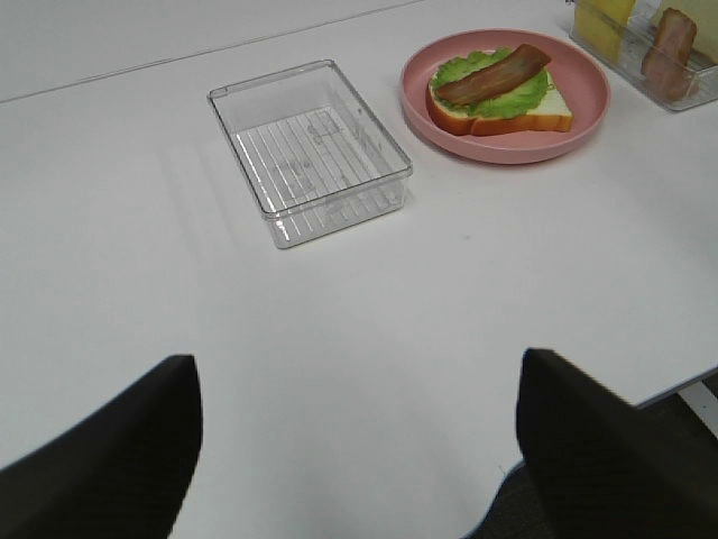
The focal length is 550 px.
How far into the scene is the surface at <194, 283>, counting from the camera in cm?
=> 45.2 cm.
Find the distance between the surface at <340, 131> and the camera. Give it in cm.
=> 57.4 cm.
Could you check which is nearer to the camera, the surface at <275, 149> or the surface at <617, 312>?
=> The surface at <617, 312>.
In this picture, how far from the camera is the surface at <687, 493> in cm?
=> 6.7 cm.
